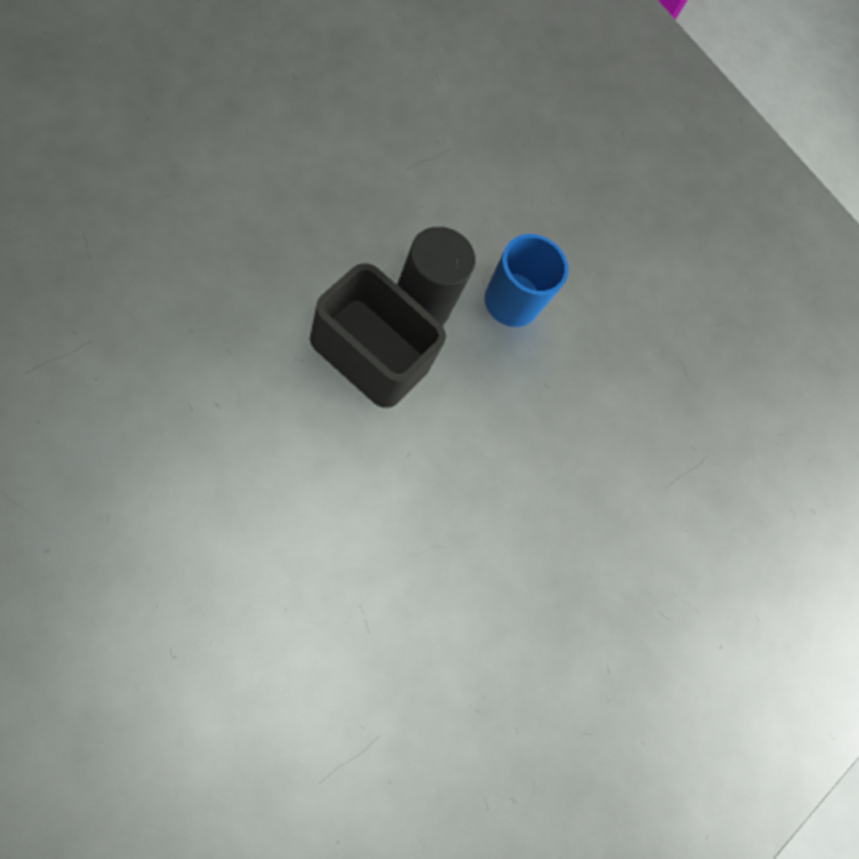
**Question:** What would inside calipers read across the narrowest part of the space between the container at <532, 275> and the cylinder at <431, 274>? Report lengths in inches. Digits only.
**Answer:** 0.9

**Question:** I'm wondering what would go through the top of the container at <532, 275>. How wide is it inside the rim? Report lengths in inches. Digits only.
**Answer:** 1.6

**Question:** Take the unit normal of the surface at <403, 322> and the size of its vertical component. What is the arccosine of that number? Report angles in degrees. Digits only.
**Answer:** 90

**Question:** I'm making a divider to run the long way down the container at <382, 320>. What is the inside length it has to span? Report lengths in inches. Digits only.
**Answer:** 2.6

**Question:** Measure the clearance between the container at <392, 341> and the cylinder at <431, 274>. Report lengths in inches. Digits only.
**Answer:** 0.2

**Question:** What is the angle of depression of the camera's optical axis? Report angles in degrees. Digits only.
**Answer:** 66

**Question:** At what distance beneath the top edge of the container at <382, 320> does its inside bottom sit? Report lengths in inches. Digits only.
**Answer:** 1.6

